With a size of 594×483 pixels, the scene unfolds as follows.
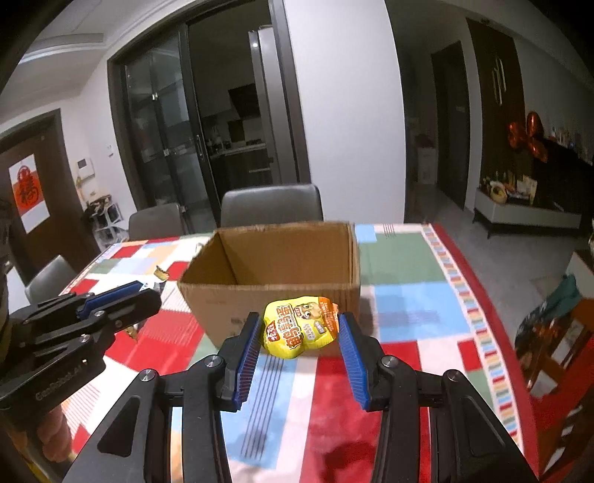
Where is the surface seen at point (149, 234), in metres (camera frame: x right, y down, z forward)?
(-0.666, -0.095, 0.848)

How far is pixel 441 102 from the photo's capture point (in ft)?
7.051

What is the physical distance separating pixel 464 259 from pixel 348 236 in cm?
33.1

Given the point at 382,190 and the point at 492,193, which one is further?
the point at 492,193

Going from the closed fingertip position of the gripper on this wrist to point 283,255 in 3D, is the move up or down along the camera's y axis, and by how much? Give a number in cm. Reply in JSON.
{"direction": "up", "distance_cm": 3.8}

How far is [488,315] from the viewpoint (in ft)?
0.997

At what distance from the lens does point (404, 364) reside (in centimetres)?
7.3

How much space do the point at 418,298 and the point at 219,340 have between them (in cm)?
35.8

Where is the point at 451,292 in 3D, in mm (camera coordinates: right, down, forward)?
(298, 72, 379)

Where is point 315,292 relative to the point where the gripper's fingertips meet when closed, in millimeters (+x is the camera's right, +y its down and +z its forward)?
(15, 2, 105)

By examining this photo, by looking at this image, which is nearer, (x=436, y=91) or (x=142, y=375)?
(x=142, y=375)

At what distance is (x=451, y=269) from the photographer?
0.432 meters

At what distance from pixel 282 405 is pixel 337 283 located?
23.0 cm

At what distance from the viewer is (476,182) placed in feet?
5.931

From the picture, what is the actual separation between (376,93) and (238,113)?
9.270ft

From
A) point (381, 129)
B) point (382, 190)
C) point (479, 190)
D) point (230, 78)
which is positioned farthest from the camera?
point (230, 78)

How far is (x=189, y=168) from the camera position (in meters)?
1.522

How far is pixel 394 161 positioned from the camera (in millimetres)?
1200

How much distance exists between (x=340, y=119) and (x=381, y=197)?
1.768ft

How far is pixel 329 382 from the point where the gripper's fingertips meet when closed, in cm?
21.2

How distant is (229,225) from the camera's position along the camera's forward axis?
2.600 ft

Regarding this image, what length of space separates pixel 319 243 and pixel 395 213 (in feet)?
3.947

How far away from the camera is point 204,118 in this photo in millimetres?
3048

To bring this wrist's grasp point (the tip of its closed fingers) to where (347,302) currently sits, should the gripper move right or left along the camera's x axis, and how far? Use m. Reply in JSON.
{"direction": "right", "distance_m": 0.049}

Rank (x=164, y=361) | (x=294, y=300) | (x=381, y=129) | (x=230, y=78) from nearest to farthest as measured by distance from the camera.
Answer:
(x=294, y=300) → (x=164, y=361) → (x=381, y=129) → (x=230, y=78)

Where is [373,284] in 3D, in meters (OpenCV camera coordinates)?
(0.146, 0.056, 0.439)
